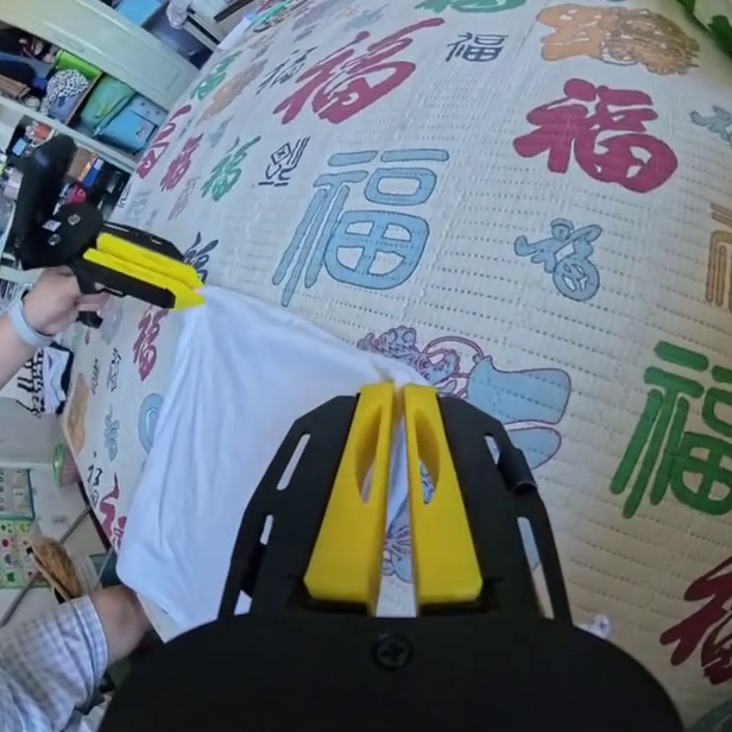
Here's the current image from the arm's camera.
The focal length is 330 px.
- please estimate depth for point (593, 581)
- Looks like 136 mm.
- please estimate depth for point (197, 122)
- Looks like 535 mm.
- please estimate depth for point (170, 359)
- Looks like 358 mm.
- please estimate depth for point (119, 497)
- Looks like 411 mm.
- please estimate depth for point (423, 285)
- Looks like 216 mm.
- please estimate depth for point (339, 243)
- Looks like 256 mm.
